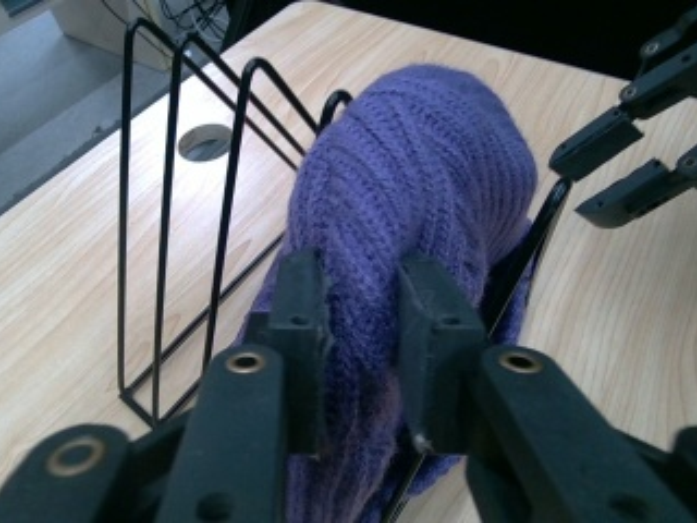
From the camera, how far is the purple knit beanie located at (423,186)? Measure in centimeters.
10.8 cm
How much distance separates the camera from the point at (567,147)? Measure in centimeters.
24.6 cm
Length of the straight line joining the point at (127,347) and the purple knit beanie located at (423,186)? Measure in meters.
0.241 m
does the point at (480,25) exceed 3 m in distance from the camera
No
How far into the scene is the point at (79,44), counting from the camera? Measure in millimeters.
1586 mm
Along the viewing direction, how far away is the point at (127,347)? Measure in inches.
11.0 in
